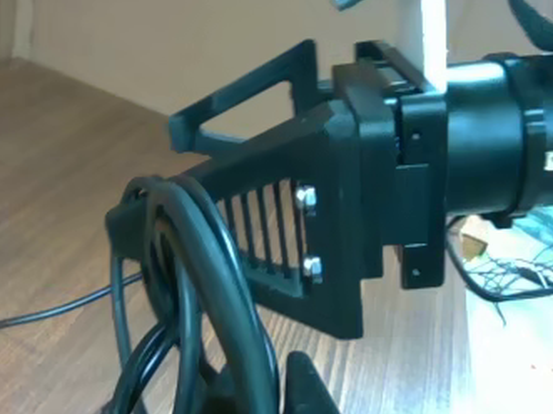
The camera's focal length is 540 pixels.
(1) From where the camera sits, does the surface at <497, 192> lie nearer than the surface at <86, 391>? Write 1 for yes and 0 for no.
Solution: 1
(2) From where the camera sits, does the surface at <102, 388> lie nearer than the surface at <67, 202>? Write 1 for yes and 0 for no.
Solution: 1
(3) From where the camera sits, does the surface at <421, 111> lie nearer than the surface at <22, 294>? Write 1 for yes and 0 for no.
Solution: 1
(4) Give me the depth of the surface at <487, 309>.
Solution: 2.119 m.
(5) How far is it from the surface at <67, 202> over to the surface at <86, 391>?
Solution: 0.260 m.
